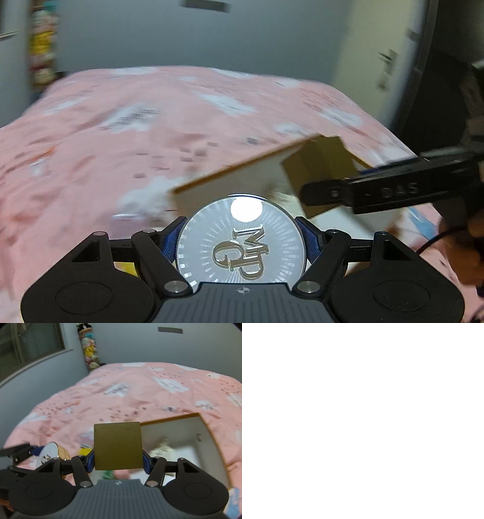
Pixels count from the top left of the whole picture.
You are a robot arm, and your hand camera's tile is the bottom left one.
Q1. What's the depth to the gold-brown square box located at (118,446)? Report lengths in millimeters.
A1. 120 mm

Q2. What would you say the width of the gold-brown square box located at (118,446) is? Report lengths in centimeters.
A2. 5.3 cm

